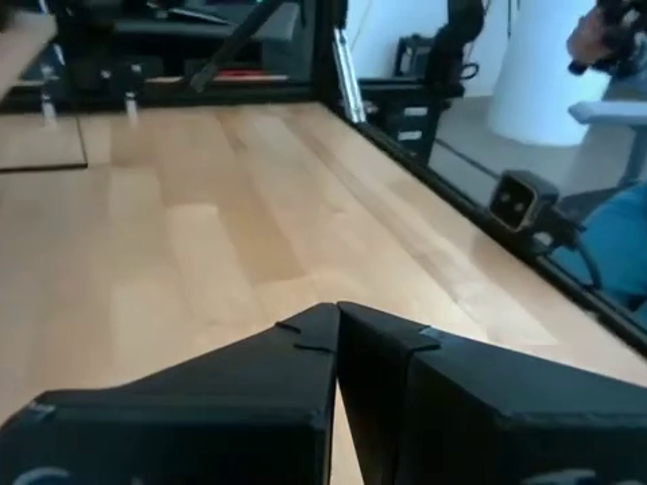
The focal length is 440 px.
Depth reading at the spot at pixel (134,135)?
about 53.1 cm
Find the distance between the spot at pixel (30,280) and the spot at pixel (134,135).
about 29.0 cm
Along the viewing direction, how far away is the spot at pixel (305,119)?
about 66.5 cm
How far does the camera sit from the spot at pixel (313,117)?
about 67.7 cm
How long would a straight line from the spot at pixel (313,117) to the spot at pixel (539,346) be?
about 48.2 cm
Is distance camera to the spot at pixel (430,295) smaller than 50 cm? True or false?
true
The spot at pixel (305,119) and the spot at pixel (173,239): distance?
about 37.4 cm
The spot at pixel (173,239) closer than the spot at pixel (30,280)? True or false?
false
